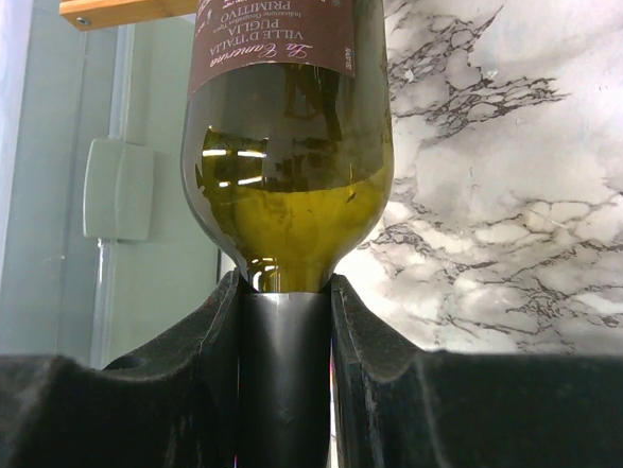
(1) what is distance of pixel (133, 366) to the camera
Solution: Roughly 73 mm.
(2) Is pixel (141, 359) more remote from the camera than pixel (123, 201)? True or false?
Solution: false
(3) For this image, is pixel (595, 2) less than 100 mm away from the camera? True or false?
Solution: false
